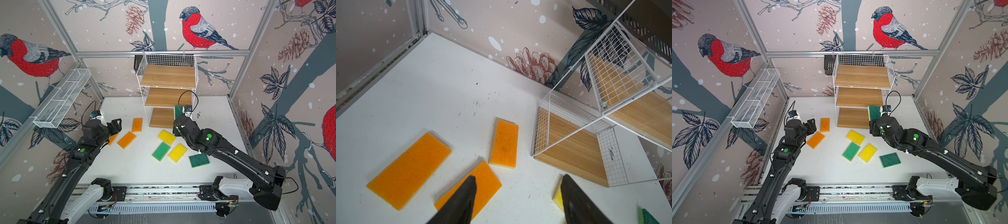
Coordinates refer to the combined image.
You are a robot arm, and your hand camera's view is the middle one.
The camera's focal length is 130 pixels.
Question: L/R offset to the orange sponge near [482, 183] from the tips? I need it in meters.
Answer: Left 0.076 m

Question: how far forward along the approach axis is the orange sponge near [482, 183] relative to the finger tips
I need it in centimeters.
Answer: Around 12.2 cm

